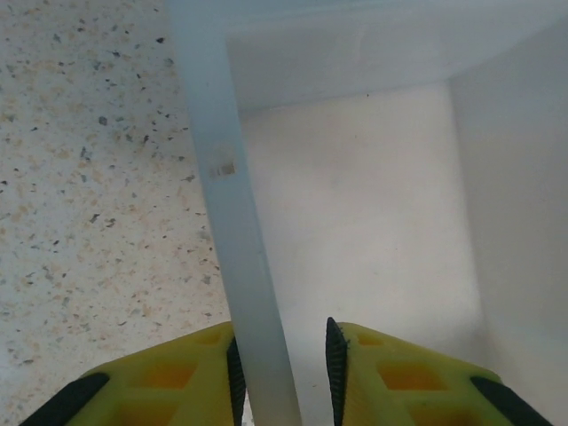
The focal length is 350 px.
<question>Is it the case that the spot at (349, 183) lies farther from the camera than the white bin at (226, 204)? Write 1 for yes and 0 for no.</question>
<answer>1</answer>
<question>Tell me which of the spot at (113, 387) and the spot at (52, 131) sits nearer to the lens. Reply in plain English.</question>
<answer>The spot at (113, 387), it seems.</answer>
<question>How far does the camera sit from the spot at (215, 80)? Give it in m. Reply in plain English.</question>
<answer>0.070 m from the camera.</answer>
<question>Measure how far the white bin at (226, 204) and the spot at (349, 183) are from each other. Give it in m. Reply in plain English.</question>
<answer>About 0.093 m, straight-line.</answer>
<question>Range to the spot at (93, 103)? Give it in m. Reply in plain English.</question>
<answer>That's 0.137 m.</answer>
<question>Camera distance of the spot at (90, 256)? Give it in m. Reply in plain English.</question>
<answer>About 0.140 m from the camera.</answer>
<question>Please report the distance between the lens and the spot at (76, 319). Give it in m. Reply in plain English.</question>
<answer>Depth: 0.141 m.</answer>
